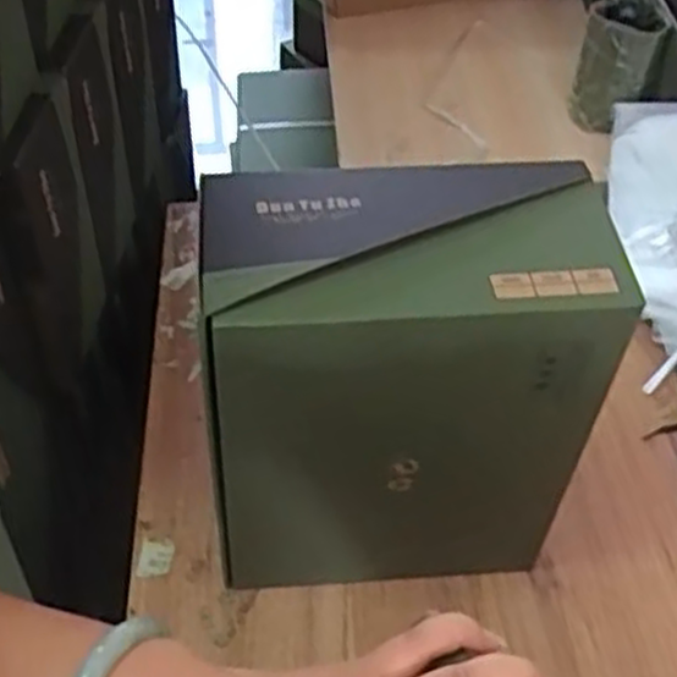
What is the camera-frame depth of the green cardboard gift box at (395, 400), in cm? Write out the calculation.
Edges: (199, 312), (641, 312)
Actual size across the line of sight: about 31.6 cm
Apparent size = 641 - 199 = 442 px
Focal length: about 940 px
Distance = focal length * actual size / apparent size = 940 * 31.6 / 442 = 67.2 cm
